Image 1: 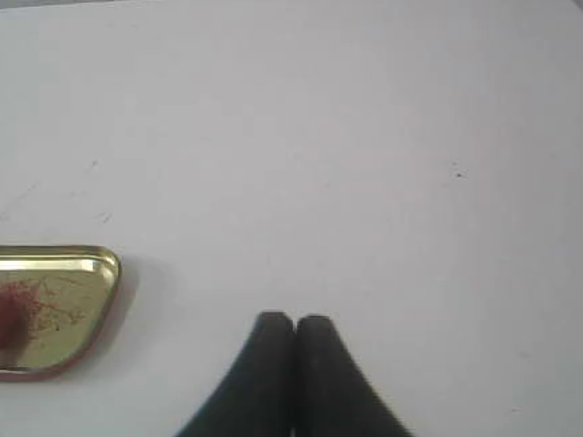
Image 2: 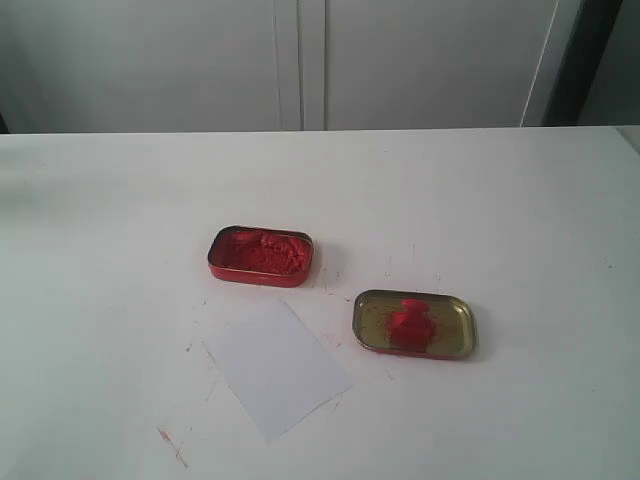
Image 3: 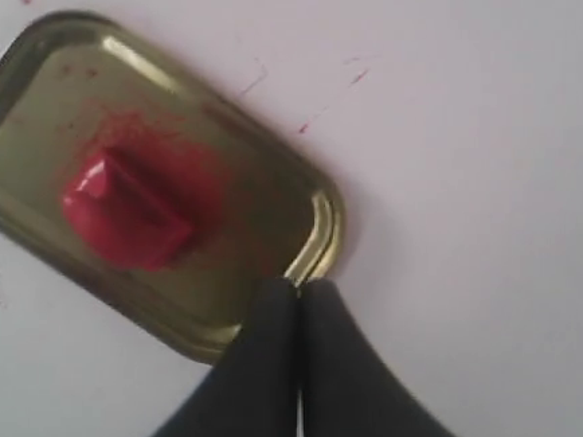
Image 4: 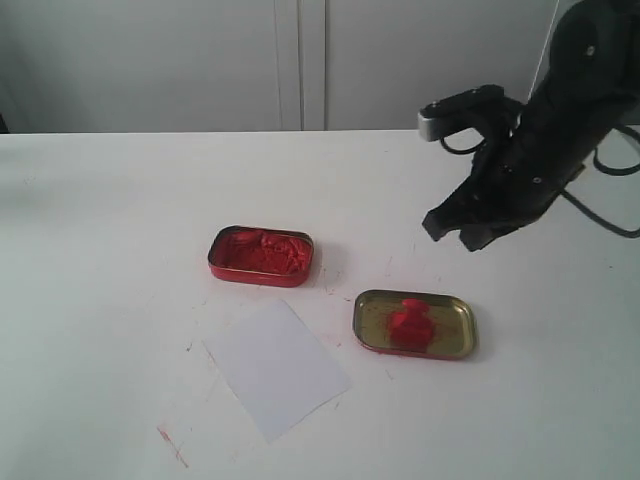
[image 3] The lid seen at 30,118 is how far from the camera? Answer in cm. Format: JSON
{"answer_cm": 24.0}
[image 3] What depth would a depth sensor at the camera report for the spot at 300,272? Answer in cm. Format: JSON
{"answer_cm": 24.8}
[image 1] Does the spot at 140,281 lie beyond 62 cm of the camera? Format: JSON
{"answer": false}
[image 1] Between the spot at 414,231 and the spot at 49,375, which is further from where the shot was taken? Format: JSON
{"answer": "spot at 414,231"}
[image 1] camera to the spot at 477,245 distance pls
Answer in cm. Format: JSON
{"answer_cm": 35.6}
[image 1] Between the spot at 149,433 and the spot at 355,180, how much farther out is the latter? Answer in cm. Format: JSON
{"answer_cm": 12.0}
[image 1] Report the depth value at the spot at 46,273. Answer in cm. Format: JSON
{"answer_cm": 36.8}
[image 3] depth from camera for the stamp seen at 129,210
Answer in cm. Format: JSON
{"answer_cm": 23.1}
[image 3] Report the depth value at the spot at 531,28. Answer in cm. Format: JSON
{"answer_cm": 24.2}
